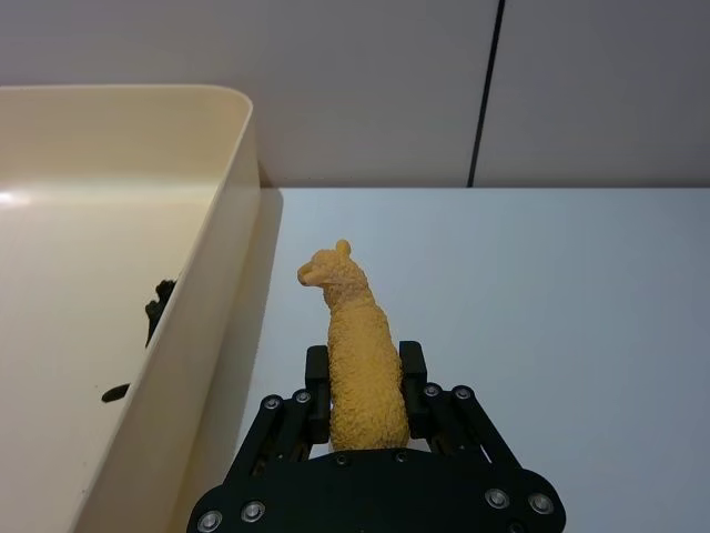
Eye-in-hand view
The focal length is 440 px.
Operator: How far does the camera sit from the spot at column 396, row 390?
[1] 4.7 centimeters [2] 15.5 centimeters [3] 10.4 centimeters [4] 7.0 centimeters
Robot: 2
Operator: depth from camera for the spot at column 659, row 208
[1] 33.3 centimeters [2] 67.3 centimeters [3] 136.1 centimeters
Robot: 1
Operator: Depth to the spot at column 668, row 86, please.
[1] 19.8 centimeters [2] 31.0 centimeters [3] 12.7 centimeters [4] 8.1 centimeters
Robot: 2
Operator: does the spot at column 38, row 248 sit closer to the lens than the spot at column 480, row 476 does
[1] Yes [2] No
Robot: 2
